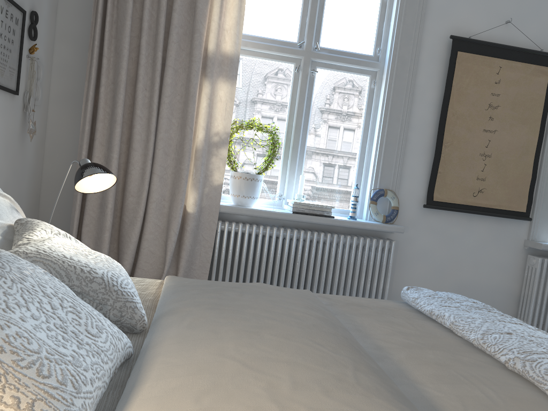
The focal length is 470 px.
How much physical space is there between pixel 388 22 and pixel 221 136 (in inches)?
54.5

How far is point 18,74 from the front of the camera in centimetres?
236

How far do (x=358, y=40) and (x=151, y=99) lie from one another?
1446 mm

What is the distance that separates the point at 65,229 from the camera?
2.94 meters

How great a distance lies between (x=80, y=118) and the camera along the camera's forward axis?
289 cm

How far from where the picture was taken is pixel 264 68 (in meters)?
3.12

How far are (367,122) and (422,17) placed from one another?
74 centimetres

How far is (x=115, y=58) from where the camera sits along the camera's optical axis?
2.66m

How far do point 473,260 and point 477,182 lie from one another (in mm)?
544

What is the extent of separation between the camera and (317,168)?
323 cm

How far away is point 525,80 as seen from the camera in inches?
125

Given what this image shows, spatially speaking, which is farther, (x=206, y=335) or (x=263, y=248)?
(x=263, y=248)

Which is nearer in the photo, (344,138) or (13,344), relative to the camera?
(13,344)

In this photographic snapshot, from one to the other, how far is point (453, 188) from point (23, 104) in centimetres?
265

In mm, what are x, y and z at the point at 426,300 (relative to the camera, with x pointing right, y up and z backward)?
(541, -305, -1679)

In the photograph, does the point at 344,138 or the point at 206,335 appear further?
the point at 344,138

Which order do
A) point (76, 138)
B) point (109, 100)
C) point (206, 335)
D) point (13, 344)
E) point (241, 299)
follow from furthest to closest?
point (76, 138) > point (109, 100) > point (241, 299) > point (206, 335) > point (13, 344)

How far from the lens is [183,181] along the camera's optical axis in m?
2.70

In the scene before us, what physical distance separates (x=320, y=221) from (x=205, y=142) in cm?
85

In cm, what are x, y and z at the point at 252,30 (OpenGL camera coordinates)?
(-14, 120, -309)

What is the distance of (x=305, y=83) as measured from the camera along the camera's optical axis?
10.2 ft

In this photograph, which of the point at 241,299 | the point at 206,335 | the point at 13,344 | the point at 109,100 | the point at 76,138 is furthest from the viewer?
the point at 76,138

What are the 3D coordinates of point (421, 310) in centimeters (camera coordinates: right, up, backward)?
(51, -33, -164)
